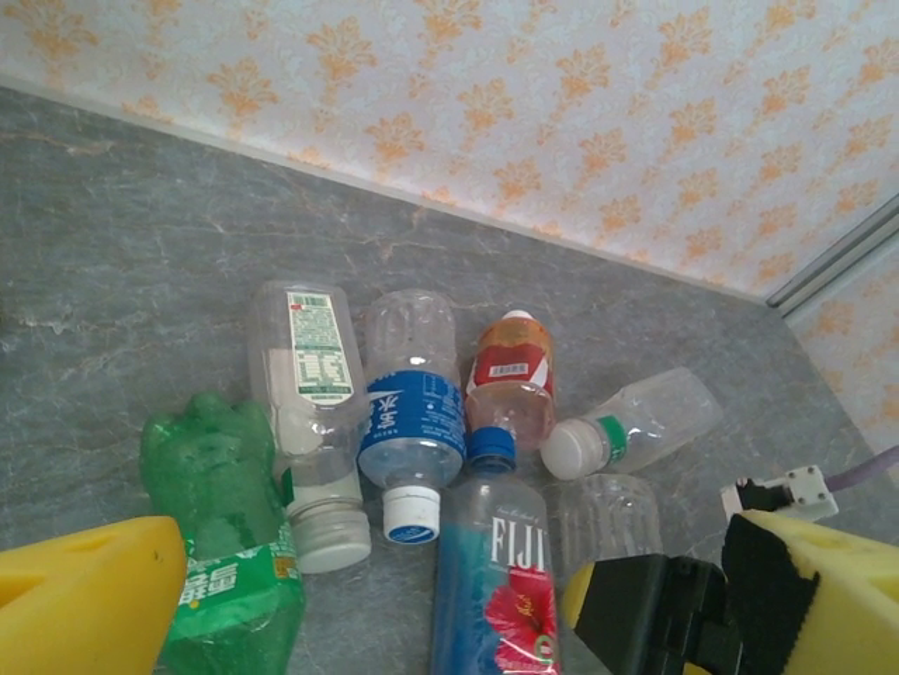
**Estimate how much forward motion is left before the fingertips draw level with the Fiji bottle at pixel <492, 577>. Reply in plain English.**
Approximately 12.8 cm.

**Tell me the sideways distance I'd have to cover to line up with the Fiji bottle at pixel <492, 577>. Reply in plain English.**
Looks like 2.2 cm to the right.

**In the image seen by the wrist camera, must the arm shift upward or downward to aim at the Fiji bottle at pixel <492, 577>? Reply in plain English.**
It's down.

